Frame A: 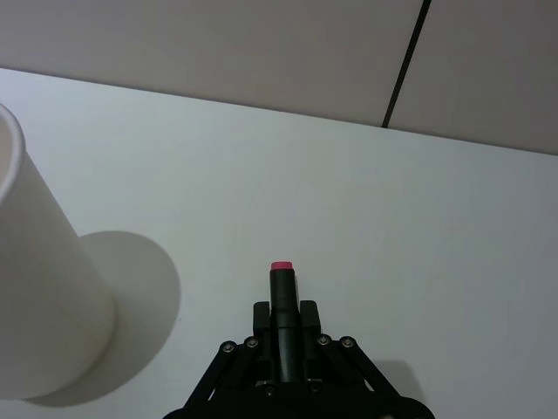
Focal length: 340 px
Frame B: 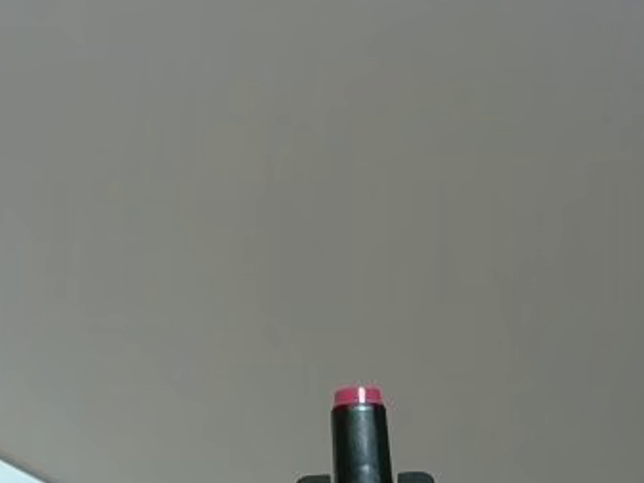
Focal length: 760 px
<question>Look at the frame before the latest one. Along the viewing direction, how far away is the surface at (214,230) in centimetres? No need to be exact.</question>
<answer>approximately 22 cm</answer>
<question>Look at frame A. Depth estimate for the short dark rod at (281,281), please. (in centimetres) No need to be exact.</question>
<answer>approximately 16 cm</answer>
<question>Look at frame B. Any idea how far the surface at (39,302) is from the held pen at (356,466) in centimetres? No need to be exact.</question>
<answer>approximately 29 cm</answer>
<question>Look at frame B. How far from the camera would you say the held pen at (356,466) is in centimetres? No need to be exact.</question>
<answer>approximately 15 cm</answer>
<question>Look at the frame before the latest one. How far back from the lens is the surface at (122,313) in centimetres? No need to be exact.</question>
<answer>approximately 18 cm</answer>
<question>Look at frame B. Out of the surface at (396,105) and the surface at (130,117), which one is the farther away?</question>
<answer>the surface at (130,117)</answer>
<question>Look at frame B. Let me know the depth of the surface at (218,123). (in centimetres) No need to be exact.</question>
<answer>approximately 34 cm</answer>
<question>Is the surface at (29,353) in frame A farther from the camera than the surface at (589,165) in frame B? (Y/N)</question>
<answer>N</answer>
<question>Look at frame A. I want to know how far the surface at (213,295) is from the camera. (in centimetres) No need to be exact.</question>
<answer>approximately 19 cm</answer>
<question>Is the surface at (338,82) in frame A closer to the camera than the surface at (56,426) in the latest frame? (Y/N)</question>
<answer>Y</answer>
